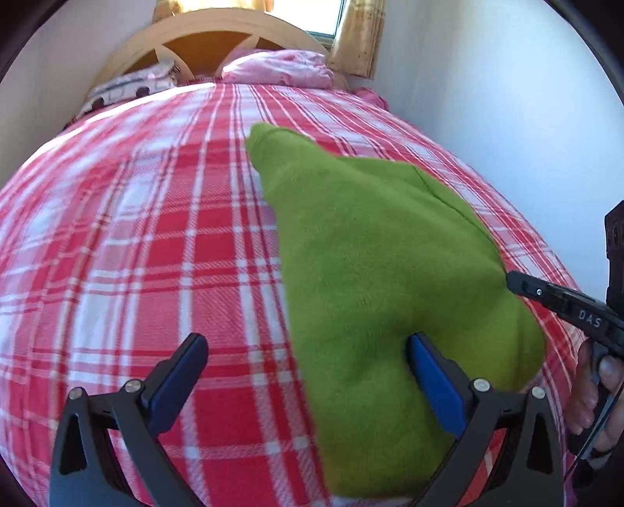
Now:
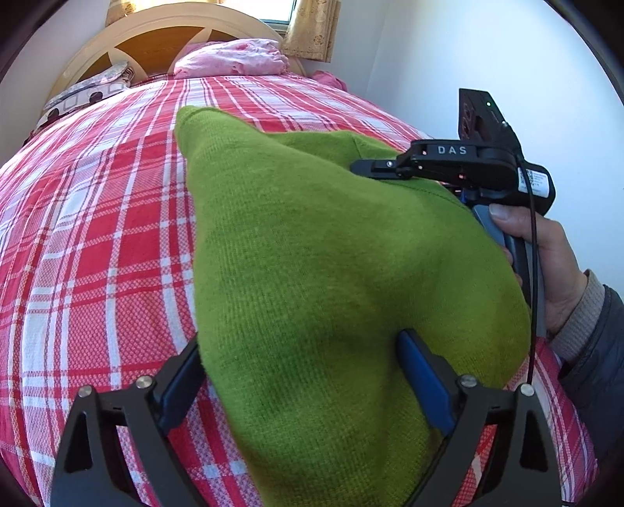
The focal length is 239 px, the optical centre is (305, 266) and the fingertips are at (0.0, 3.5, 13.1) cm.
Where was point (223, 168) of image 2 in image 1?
[310, 189]
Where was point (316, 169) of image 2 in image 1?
[389, 198]
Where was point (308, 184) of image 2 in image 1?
[385, 211]
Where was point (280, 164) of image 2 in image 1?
[360, 192]
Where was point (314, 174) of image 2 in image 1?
[389, 202]
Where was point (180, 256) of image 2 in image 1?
[255, 259]
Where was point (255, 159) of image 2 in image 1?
[341, 185]
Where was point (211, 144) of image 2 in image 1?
[294, 166]
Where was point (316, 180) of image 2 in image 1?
[390, 208]
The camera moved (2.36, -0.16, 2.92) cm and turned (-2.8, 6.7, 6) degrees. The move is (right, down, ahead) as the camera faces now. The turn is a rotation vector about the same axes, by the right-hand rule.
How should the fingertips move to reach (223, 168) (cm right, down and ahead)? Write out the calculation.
In image 1: (310, 189)
Lens distortion: too large to triangulate
Depth by eye ≈ 11.1 cm
Right of the camera ≈ -4.2 cm
Down from the camera ≈ -5.1 cm
Offset = (right, down, depth) - fingertips = (-4.2, -5.1, 11.1) - (0.0, 3.5, 13.1) = (-4.2, -8.6, -2.0) cm
Between the fingers? no
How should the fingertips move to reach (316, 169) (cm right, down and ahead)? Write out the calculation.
In image 1: (389, 198)
Lens distortion: too large to triangulate
Depth by eye ≈ 12.3 cm
Right of the camera ≈ 0.6 cm
Down from the camera ≈ -5.3 cm
Offset = (right, down, depth) - fingertips = (0.6, -5.3, 12.3) - (0.0, 3.5, 13.1) = (0.6, -8.8, -0.8) cm
Between the fingers? no
